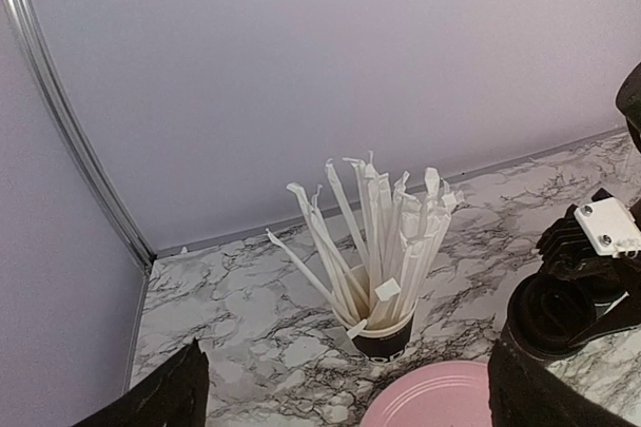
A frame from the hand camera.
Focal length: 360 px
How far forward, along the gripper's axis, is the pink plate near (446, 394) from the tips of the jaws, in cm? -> 14.1 cm
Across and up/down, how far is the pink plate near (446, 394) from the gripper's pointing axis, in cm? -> 11.1 cm to the right / 26.3 cm down
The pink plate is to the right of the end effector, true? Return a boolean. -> true
